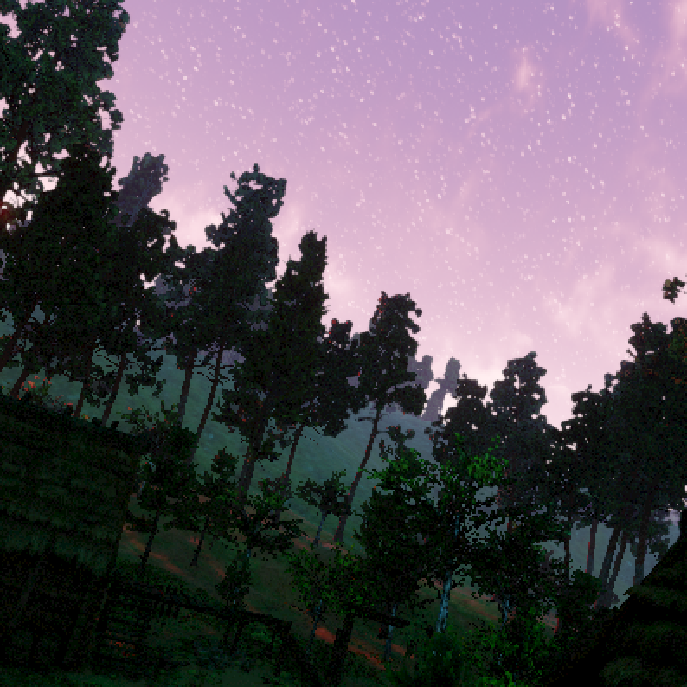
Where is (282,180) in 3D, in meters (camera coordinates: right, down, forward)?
(-8.39, -21.54, 73.14)

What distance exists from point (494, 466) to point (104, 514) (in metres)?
23.8

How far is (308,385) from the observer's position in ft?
205

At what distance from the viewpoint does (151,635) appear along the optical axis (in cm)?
2265

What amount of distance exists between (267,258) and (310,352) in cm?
1658

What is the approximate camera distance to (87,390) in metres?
45.6

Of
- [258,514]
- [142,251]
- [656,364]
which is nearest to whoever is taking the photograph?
[258,514]

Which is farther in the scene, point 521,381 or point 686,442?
point 521,381

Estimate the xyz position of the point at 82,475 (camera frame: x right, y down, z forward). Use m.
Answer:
(-9.95, 4.99, 19.96)

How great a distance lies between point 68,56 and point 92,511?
6676 cm

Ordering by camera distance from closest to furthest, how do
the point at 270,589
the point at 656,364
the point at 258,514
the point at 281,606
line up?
the point at 258,514, the point at 281,606, the point at 270,589, the point at 656,364

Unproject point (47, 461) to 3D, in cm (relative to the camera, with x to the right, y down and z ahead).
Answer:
(-1107, 439, 1949)

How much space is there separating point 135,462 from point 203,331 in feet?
122

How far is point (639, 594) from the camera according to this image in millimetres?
7488

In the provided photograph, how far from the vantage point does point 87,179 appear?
157 feet

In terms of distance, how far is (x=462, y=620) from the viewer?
48.6 m

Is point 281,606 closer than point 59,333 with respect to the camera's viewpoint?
Yes

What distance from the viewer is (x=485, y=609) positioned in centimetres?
5354

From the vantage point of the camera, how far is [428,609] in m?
47.8

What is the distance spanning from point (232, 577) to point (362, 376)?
1571 inches

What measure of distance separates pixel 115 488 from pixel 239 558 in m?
11.0

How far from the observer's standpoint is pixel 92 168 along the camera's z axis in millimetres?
45797
